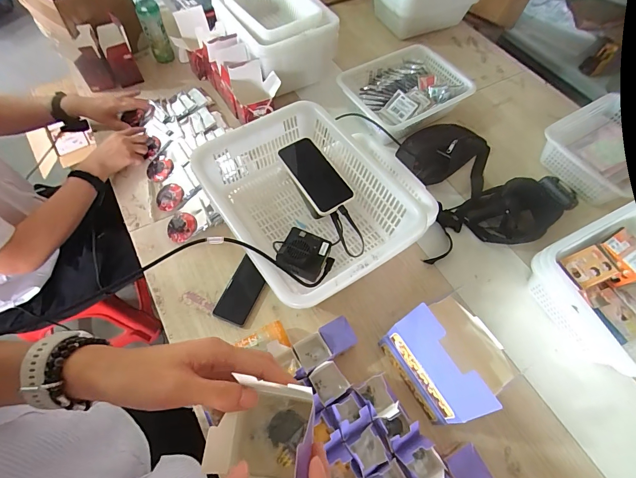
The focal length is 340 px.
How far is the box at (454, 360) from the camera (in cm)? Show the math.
Opposite edges: (415, 307), (488, 414)
True size ~ 23.3 cm
Size in pixels = sqrt((488 - 415)**2 + (414 - 307)**2) = 130 px
Distance = focal length * true size / size in pixels = 340 * 23.3 / 130 = 60.9 cm
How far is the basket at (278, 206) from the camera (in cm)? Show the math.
Opposite edges: (258, 119), (366, 275)
True size ~ 33.7 cm
Size in pixels = sqrt((366 - 258)**2 + (275 - 119)**2) = 190 px
Distance = focal length * true size / size in pixels = 340 * 33.7 / 190 = 60.3 cm
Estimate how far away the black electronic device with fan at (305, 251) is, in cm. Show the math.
Opposite edges: (281, 243), (330, 268)
True size ~ 9.4 cm
Size in pixels = sqrt((330 - 281)**2 + (268 - 243)**2) = 55 px
Distance = focal length * true size / size in pixels = 340 * 9.4 / 55 = 58.1 cm
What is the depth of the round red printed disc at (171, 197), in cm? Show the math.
Opposite edges: (156, 197), (183, 197)
True size ~ 7.0 cm
Size in pixels = 183 - 156 = 27 px
Distance = focal length * true size / size in pixels = 340 * 7.0 / 27 = 88.1 cm
